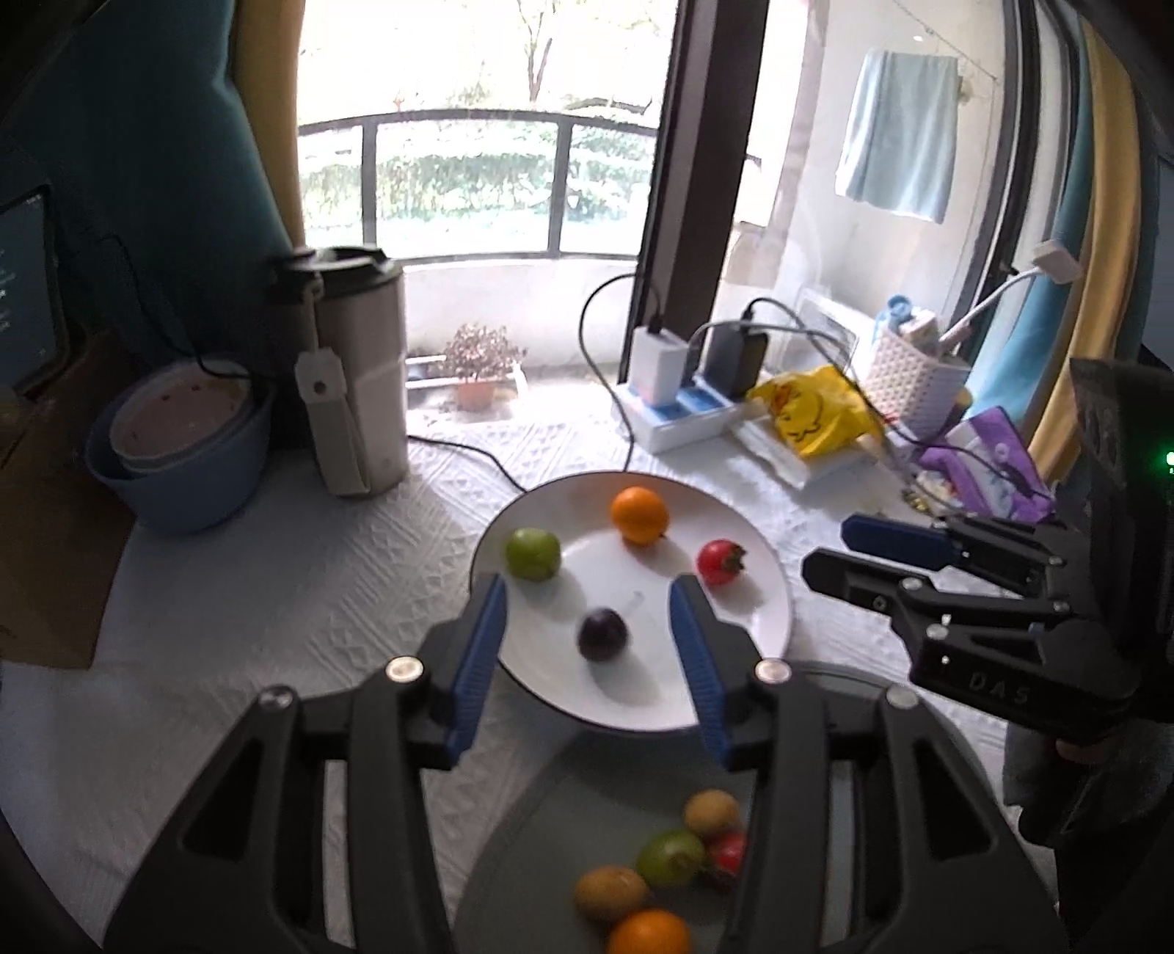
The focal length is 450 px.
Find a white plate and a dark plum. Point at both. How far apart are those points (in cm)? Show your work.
White plate: pixel (763, 624), depth ~ 22.7 cm
Dark plum: pixel (602, 635), depth ~ 20.4 cm
Difference in the image plane ~ 9.2 cm
Depth difference = 22.7 - 20.4 = 2.3 cm
Distance = sqrt(difference in the image plane**2 + depth difference**2) = sqrt(9.2**2 + 2.3**2) = 9.5 cm
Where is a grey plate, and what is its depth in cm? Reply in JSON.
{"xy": [513, 843], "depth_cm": 14.3}
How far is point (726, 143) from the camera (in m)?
0.328
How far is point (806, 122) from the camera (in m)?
1.404
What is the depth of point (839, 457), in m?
0.360
